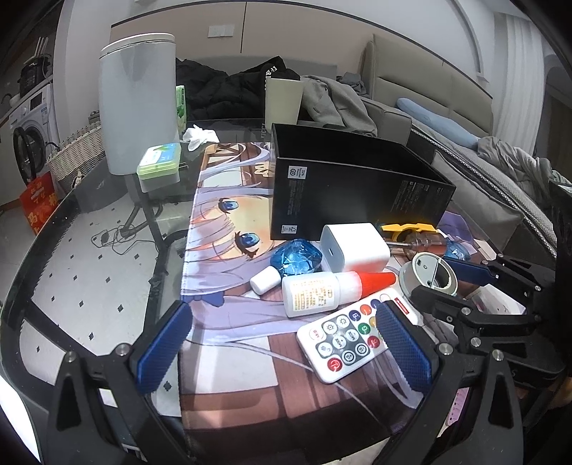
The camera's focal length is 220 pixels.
the surface at <357, 118> depth beyond the surface at <167, 104>:
59 centimetres
camera-to-surface at <386, 292> distance:
15 centimetres
Distance (the surface at <404, 98>, the surface at <386, 292>):
162 centimetres
the surface at <404, 98> observed depth:
115 centimetres
camera range to the surface at <385, 108>:
82 centimetres
